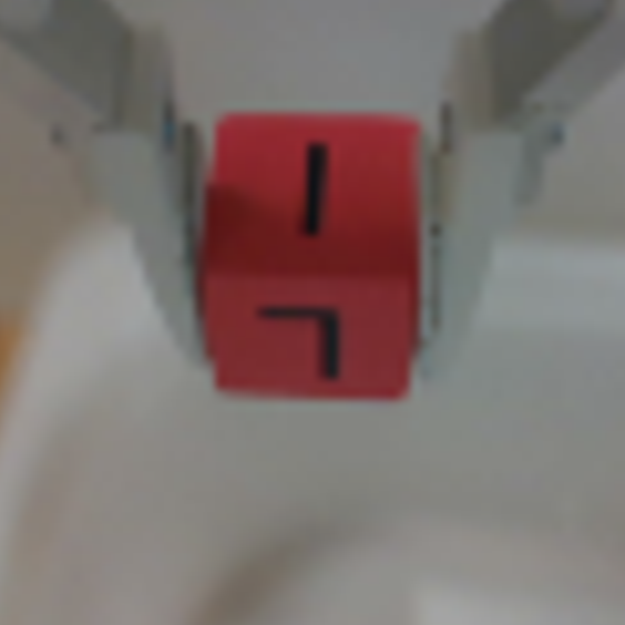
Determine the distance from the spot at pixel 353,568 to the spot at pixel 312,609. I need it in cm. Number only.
1.8
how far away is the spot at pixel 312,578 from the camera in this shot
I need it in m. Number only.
0.326
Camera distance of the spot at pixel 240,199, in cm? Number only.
18.5
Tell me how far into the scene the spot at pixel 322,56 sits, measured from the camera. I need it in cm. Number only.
31.6
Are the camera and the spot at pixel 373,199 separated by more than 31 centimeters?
no
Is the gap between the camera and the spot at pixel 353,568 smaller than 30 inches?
yes
